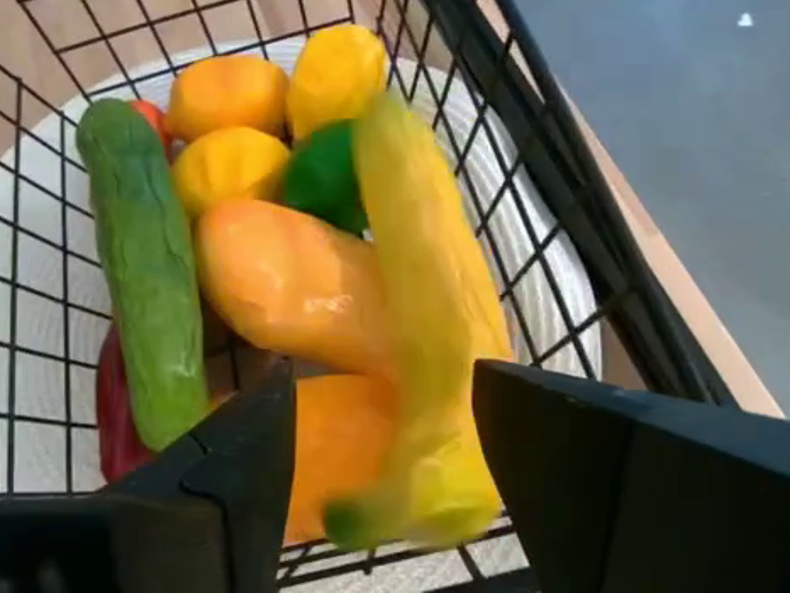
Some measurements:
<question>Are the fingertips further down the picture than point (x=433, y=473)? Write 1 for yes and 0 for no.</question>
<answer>0.</answer>
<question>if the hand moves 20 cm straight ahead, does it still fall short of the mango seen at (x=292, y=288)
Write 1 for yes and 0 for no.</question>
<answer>0</answer>
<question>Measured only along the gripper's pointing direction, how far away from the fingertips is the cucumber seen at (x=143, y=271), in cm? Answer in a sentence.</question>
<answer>For the fingertips to be even with the cucumber seen at (x=143, y=271), the arm must advance 9.6 cm.</answer>
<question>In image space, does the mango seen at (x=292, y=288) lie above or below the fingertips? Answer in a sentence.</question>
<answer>In the frame, the mango seen at (x=292, y=288) is above the fingertips.</answer>
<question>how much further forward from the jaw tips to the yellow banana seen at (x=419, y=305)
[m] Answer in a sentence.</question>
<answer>Along the tool axis, the yellow banana seen at (x=419, y=305) sits beyond the tool tip by 0.081 m.</answer>
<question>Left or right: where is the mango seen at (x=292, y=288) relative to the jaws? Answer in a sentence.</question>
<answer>The mango seen at (x=292, y=288) lies to the gripper's left.</answer>
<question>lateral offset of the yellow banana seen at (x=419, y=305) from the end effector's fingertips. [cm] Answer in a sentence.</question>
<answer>I need to move sideways to line up with the yellow banana seen at (x=419, y=305), and the move is 1.8 cm to the right.</answer>
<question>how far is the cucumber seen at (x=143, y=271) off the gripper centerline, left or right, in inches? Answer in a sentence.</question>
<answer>For the fingers to line up with the cucumber seen at (x=143, y=271), the hand should shift 3.2 in to the left.</answer>
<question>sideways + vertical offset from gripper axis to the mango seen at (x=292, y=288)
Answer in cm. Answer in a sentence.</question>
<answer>The sideways and vertical offset from the gripper's axis to the mango seen at (x=292, y=288) is 2.8 cm to the left and 2.0 cm down.</answer>
